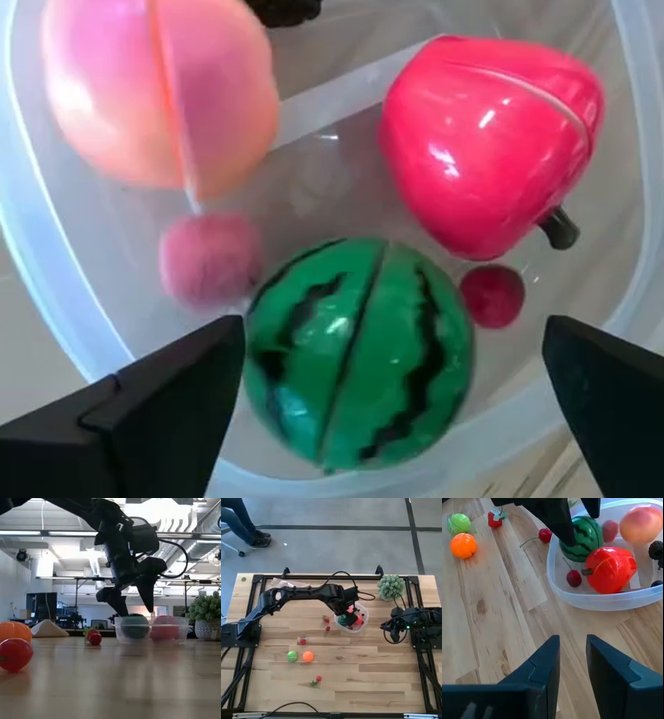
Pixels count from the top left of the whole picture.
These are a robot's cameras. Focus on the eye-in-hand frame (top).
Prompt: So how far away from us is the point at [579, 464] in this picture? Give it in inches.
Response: around 8.0 inches

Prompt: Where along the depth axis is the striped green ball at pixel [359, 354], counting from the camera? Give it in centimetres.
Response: around 10.3 centimetres

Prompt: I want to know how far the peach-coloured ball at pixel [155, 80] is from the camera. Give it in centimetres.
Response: around 9.7 centimetres

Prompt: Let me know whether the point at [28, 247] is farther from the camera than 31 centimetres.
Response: no

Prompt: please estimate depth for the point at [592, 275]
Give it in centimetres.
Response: around 18.8 centimetres

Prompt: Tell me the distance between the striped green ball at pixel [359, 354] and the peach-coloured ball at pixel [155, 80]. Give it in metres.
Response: around 0.071 metres

